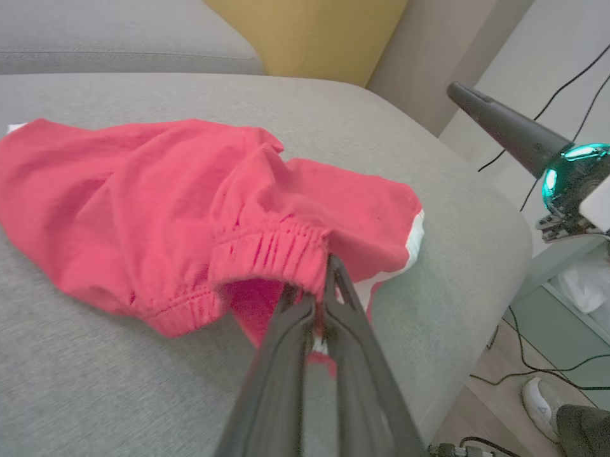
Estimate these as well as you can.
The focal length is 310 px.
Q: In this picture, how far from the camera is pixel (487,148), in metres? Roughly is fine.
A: It's about 1.01 m away.
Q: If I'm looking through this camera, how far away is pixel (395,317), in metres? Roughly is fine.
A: 0.27 m or so.
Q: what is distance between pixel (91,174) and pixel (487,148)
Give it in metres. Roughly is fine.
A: About 1.12 m, straight-line.
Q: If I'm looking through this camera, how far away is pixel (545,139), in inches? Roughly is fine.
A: The camera is 6 in from pixel (545,139).
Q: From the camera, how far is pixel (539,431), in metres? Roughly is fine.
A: 0.58 m, roughly.
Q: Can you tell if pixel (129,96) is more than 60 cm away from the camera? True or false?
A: false
